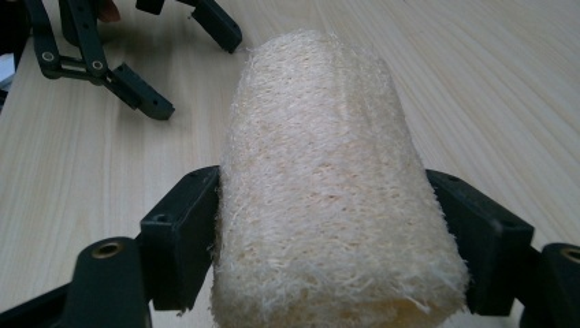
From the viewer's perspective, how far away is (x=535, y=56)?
8.67 inches

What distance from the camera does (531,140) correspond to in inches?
7.13

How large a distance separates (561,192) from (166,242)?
20.0 centimetres

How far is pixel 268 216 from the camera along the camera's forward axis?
0.066m

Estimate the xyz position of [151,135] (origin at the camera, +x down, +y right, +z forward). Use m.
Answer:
(-0.019, -0.096, 0.205)

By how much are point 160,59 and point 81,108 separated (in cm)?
7.3

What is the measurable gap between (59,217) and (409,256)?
19.8 cm

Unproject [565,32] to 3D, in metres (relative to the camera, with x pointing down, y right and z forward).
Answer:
(-0.104, 0.217, 0.233)

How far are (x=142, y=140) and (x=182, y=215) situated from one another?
159 millimetres

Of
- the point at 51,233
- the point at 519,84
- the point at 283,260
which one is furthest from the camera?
the point at 519,84

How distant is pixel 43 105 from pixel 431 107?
0.291m

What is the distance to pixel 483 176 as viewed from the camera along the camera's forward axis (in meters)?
0.170

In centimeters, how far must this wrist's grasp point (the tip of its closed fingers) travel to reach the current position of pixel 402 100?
12.8

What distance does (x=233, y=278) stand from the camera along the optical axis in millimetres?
62

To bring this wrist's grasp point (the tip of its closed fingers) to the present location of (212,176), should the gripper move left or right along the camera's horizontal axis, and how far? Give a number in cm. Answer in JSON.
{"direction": "left", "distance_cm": 3.1}

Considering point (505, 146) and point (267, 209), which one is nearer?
point (267, 209)

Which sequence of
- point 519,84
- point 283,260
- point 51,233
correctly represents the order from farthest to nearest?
point 519,84 > point 51,233 > point 283,260

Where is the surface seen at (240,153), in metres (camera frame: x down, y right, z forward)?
(-0.003, -0.014, 0.082)

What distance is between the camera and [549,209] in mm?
157

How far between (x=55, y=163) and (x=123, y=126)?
49 mm

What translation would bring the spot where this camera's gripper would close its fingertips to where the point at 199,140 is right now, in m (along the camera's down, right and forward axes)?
(-0.023, -0.070, 0.088)

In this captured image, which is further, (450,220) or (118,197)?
(118,197)

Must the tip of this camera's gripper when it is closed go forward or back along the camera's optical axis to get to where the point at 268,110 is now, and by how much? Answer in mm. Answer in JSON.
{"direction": "back", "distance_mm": 27}

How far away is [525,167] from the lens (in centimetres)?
17.1

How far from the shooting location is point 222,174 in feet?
0.283

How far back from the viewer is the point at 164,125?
210 millimetres
